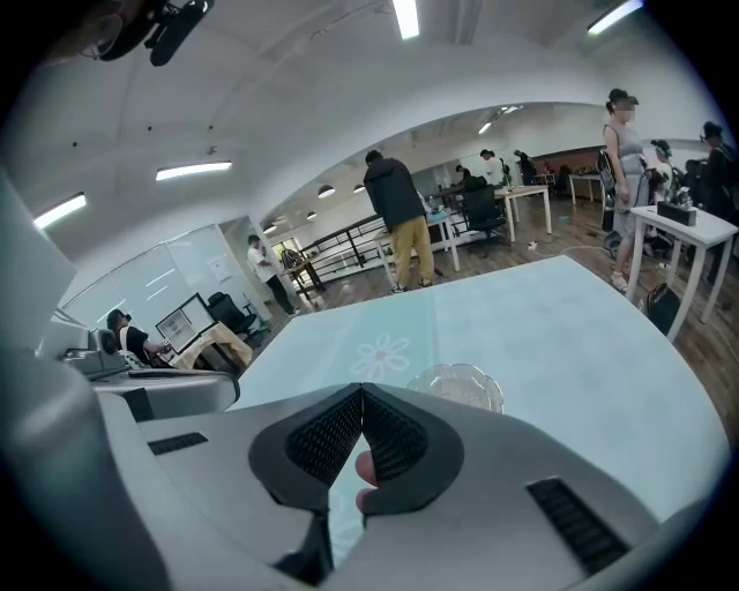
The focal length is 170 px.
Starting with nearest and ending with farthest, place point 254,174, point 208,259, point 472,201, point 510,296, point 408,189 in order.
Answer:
point 510,296 → point 408,189 → point 472,201 → point 208,259 → point 254,174

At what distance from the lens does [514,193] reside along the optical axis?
67.69 inches

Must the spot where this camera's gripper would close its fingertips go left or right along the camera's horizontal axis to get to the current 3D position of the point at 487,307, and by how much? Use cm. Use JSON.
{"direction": "right", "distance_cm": 30.5}

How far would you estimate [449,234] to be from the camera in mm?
1861

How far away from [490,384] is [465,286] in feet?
1.113

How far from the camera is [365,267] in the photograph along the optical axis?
3511mm

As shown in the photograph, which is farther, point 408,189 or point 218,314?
point 218,314

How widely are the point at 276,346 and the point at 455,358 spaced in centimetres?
65.4

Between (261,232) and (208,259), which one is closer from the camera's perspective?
(208,259)

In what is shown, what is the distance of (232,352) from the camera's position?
2009 millimetres

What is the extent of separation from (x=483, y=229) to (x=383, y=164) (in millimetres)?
1539

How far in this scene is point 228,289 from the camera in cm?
268.5

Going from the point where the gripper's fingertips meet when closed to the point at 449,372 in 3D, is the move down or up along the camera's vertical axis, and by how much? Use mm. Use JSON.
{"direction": "down", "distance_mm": 80}

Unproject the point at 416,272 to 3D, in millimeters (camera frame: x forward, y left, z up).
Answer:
(2442, -702, 333)

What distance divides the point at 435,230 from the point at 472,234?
0.624 meters

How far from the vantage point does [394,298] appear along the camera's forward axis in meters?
0.613

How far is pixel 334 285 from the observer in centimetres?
355.4

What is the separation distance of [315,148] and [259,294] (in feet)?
10.131

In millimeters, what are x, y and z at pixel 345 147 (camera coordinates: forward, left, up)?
(2315, 347, 2413)

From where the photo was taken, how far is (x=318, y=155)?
2.468 metres

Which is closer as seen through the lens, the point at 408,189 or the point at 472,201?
the point at 408,189

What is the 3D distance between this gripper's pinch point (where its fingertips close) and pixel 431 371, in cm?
23.2

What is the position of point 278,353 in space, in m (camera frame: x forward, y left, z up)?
(0.603, 0.334, -0.218)

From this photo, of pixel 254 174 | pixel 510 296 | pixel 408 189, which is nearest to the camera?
pixel 510 296

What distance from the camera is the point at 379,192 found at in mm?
1527

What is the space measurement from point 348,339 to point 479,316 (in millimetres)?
365

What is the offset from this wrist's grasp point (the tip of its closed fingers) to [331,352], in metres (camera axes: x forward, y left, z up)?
(0.390, 0.097, -0.114)
